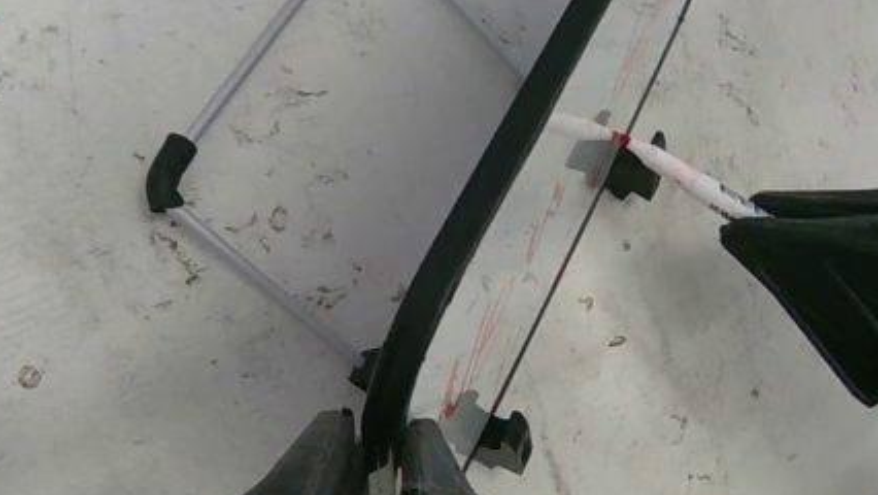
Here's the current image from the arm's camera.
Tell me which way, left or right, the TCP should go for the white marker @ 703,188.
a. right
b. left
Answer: a
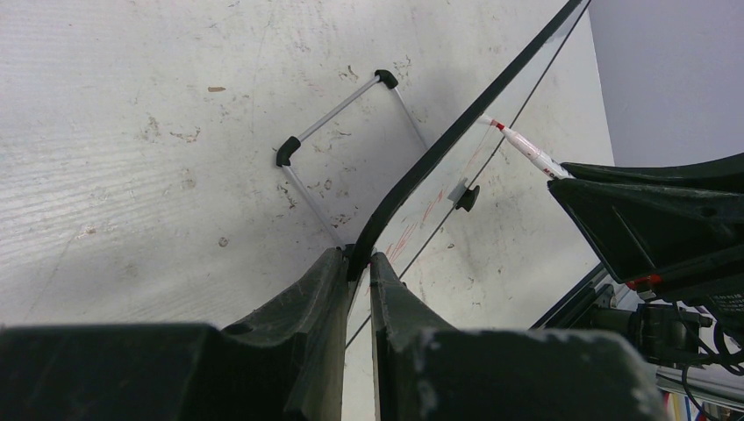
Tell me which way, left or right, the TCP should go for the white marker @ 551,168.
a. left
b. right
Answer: b
